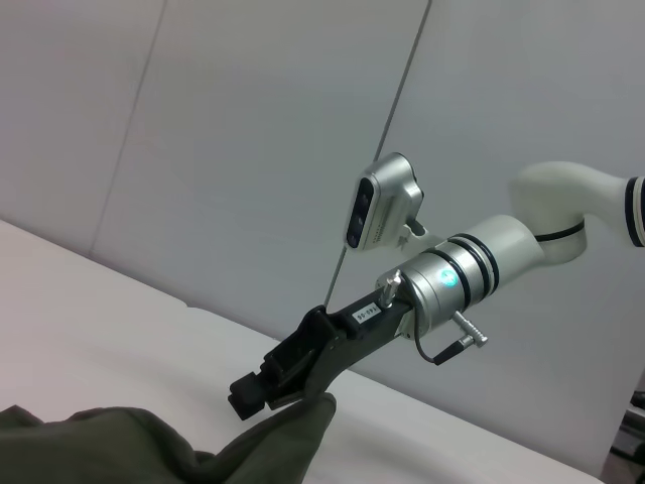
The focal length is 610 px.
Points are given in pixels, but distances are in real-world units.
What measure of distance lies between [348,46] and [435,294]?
473mm

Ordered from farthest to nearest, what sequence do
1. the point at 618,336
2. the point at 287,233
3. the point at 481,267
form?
the point at 287,233 → the point at 618,336 → the point at 481,267

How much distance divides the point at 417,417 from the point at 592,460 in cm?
22.6

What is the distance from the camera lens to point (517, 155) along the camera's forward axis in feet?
2.571

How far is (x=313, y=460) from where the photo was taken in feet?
1.774

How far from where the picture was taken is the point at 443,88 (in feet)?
2.648

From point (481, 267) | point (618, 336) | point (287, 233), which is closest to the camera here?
point (481, 267)

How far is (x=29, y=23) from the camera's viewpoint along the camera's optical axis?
0.981 m

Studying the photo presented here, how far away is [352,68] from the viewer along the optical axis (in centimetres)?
84.1

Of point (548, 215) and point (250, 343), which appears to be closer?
point (548, 215)

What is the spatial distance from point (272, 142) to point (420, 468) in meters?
0.487

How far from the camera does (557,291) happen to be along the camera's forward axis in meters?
0.774

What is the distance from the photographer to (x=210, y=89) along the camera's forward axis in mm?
903

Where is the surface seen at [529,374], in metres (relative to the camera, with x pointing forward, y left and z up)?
(0.784, -0.271, -0.163)

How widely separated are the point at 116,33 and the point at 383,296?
0.682 m

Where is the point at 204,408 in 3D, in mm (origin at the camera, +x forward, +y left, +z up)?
(567, 102, -150)

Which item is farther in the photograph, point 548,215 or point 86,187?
point 86,187

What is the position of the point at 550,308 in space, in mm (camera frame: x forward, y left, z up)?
(777, -295, -78)

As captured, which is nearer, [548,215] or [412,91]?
[548,215]

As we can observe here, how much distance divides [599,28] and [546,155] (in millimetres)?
161

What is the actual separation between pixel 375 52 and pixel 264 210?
0.869 ft

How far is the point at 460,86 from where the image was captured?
0.801m

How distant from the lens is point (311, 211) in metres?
0.864
